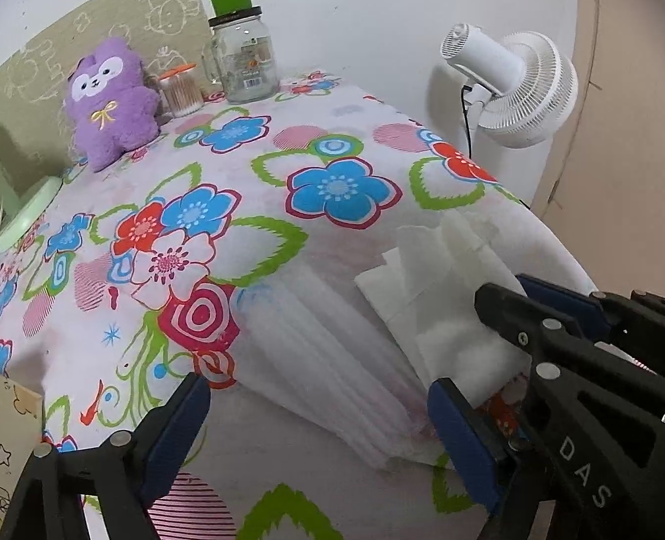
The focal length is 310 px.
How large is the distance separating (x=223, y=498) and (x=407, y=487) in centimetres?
8.0

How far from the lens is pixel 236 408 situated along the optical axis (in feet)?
0.416

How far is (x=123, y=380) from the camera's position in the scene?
13.7 cm

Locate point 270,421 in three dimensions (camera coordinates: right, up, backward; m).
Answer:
(-0.027, -0.067, -0.122)

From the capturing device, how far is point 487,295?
0.388 ft

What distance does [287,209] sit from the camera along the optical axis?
21.0 cm

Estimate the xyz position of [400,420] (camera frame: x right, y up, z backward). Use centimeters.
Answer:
(3.0, -6.4, -11.8)

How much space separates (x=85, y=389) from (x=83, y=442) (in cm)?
3.6

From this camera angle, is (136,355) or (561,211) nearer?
(136,355)

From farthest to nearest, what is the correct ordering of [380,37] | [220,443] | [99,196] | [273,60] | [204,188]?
[380,37], [273,60], [99,196], [204,188], [220,443]

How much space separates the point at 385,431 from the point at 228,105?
1.470ft

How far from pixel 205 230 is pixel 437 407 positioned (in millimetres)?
186

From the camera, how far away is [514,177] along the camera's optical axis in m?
0.994

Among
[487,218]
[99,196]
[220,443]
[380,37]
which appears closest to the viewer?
[220,443]

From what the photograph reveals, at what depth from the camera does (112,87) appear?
0.936ft

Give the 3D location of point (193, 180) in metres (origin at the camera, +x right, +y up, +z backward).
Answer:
(-0.127, 0.085, -0.254)

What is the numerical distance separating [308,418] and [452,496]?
0.073 m

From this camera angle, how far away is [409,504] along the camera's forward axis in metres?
0.094

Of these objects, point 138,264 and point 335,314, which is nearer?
point 335,314

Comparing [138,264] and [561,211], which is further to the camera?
[561,211]

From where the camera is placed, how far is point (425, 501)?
0.094m

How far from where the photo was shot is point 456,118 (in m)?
0.708

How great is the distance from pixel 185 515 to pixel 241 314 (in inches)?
4.33
